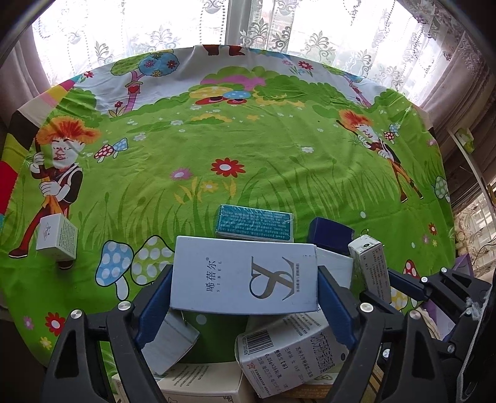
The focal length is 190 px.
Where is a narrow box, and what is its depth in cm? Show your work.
Pixel: (240, 223)
Endpoints: (217, 220), (292, 228)
Size in the image = √((292 - 217)² + (228 - 220)²) = 75 px
True size ≈ 6.9 cm
Depth = focal length · true size / size in the image = 190 · 6.9 / 75 = 17.5 cm
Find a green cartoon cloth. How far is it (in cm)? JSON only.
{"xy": [143, 143], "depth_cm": 24.1}
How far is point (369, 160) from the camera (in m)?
0.285
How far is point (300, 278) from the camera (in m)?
0.102
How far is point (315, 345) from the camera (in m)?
0.090
